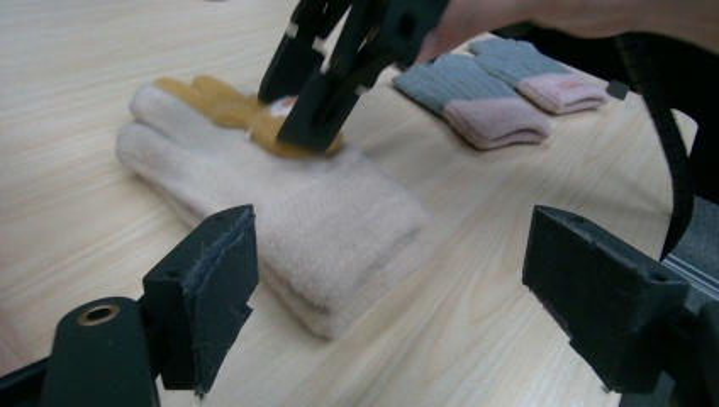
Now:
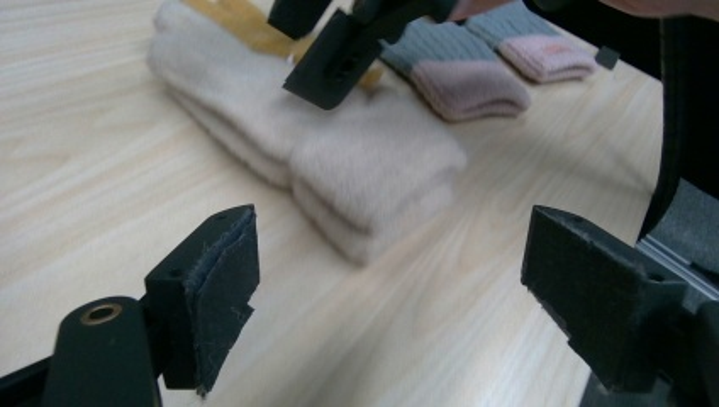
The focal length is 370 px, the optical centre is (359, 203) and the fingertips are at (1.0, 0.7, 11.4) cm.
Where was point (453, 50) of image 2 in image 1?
[478, 90]
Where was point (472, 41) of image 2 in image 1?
[493, 82]
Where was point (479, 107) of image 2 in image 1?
[506, 136]
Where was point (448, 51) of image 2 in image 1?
[473, 92]
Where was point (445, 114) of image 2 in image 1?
[477, 143]
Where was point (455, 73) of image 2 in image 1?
[482, 109]
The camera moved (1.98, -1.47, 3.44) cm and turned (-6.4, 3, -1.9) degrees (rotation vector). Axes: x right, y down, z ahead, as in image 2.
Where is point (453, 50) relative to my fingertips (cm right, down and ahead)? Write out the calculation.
Match in image 1: (478, 90)
Lens distortion: small
Corrected for the turn = (478, 90) rotated by (6.4, -3, 1.9) degrees = (466, 49)
Parallax in x = 466 - 453 = 13 px
Pixels from centre = 466 - 359 = 107 px
Depth = (focal length · move right - pixels from centre · move ahead) / parallax = (370 · 1.98 - 107 · 3.44) / 13 = (732.6 - 368.08) / 13 = 364.52 / 13 = 28.0 cm
Right of the camera ≈ 7.2 cm
Down from the camera ≈ -11.8 cm
From the fingertips = (right, down, depth) - fingertips = (7.2, -11.8, 28.0) - (1.0, 0.7, 11.4) = (6.2, -12.5, 16.6) cm
If I closed now, would that point be between the fingertips? no
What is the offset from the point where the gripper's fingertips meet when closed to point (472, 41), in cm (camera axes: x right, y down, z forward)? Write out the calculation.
Match in image 1: (493, 82)
Lens distortion: small
Corrected for the turn = (493, 82) rotated by (6.4, -3, 1.9) degrees = (481, 41)
Parallax in x = 481 - 472 = 9 px, too small to triangulate
Depth by eye ≈ 30.4 cm
Right of the camera ≈ 9.3 cm
Down from the camera ≈ -13.5 cm
From the fingertips = (right, down, depth) - fingertips = (9.3, -13.5, 30.4) - (1.0, 0.7, 11.4) = (8.3, -14.2, 19.0) cm
If I closed now, would that point be between the fingertips? no
